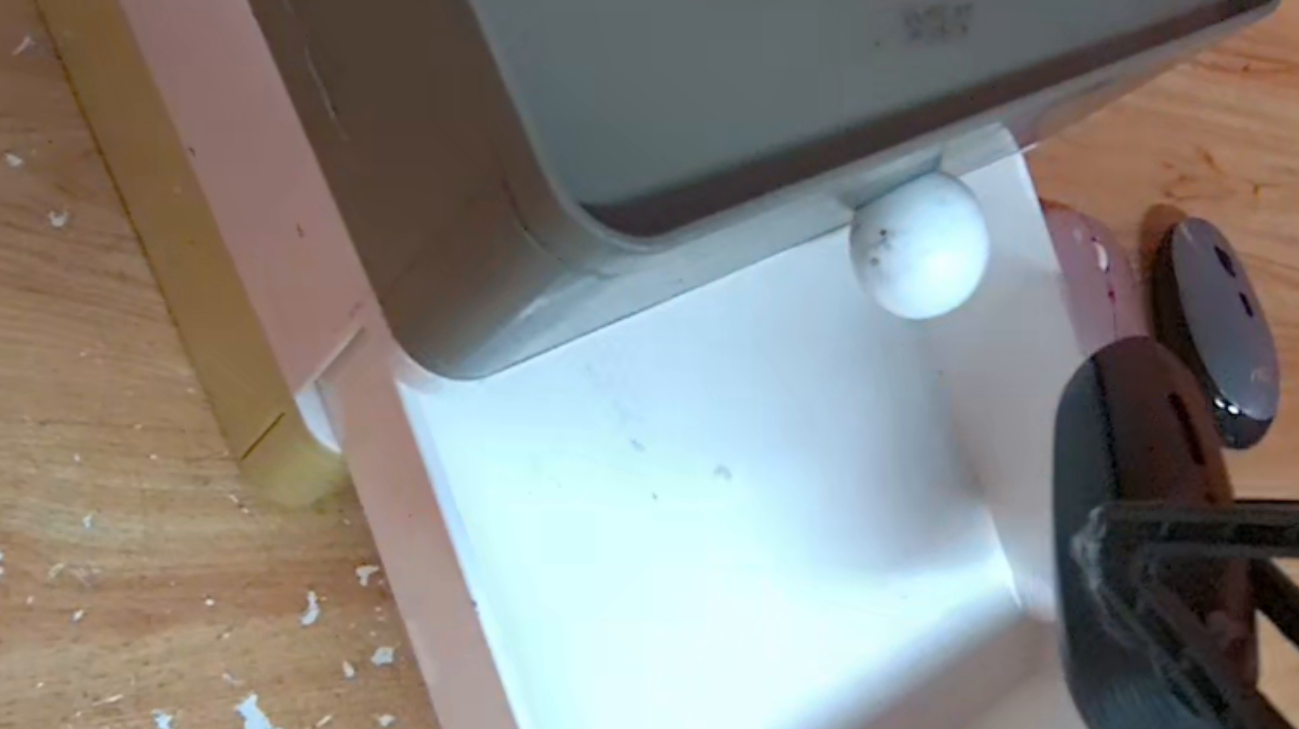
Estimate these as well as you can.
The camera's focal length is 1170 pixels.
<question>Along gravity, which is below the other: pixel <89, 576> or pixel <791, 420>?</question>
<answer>pixel <89, 576></answer>
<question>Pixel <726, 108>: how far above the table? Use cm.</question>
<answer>21.1 centimetres</answer>
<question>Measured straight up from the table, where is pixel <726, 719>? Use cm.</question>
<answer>6.9 centimetres</answer>
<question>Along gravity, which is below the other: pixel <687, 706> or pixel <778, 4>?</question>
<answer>pixel <687, 706></answer>
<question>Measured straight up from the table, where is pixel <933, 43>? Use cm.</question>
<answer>21.1 centimetres</answer>
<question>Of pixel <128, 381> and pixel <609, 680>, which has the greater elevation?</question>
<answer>pixel <609, 680></answer>
